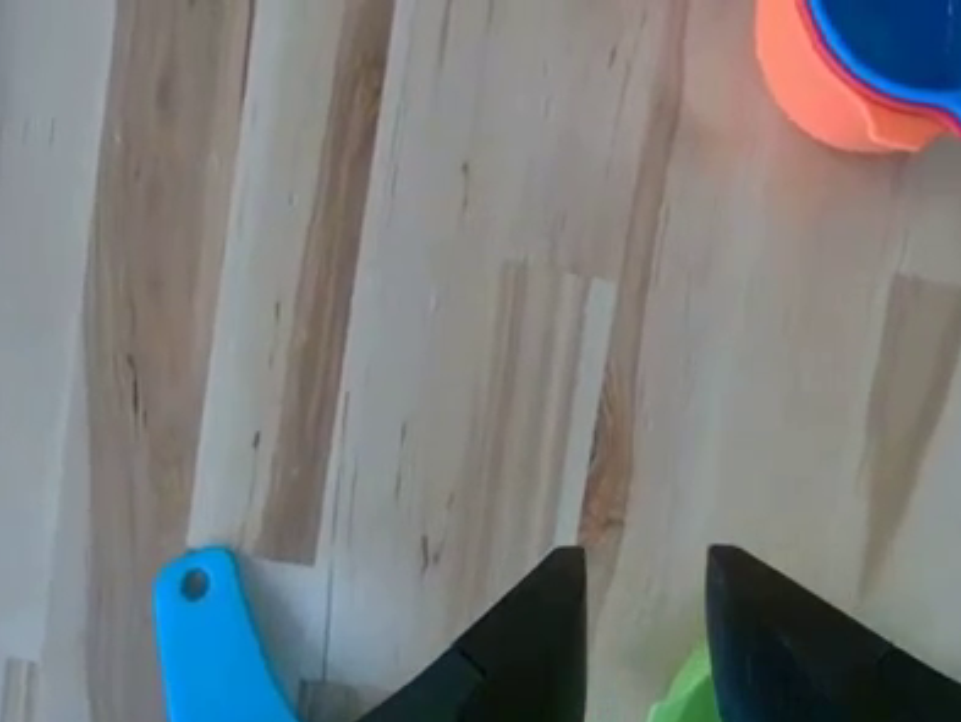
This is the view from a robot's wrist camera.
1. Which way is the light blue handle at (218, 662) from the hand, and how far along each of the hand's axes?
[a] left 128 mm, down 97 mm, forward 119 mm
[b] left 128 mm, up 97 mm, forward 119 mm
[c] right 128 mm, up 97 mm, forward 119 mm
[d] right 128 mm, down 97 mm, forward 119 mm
[a]
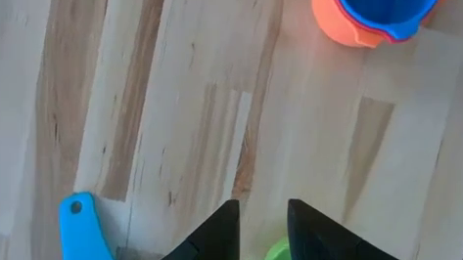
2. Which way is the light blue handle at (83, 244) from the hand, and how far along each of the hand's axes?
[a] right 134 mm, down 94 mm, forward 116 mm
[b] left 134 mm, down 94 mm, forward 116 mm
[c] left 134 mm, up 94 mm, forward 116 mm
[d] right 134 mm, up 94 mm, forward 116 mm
[b]
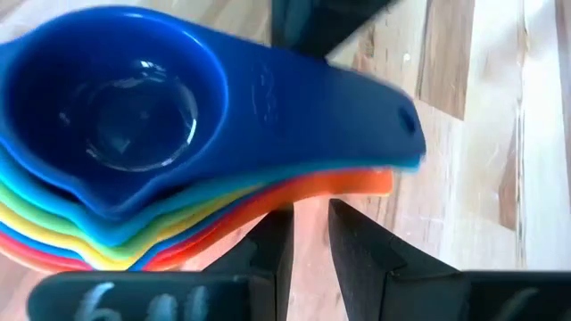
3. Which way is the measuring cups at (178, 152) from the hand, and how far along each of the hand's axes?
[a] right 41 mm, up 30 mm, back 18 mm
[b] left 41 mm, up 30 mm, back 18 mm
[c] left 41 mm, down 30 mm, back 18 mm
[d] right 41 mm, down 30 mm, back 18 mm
[b]
